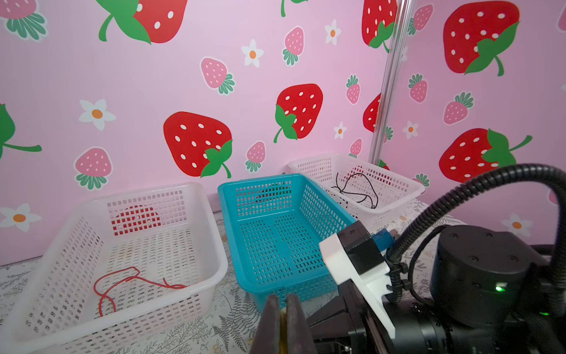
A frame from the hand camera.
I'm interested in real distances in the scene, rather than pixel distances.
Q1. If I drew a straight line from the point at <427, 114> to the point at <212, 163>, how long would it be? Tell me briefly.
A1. Just about 735 mm.

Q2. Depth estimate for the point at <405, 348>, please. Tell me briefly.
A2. Looks like 180 mm.

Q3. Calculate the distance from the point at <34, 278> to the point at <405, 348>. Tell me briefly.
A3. Just about 483 mm.

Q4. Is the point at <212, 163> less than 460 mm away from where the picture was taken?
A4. no

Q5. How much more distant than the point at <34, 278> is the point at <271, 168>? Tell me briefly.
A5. Around 436 mm, I think.

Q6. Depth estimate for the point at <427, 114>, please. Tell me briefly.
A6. The point at <427, 114> sits about 767 mm away.

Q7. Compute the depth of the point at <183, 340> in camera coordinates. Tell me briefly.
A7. It's roughly 353 mm from the lens.

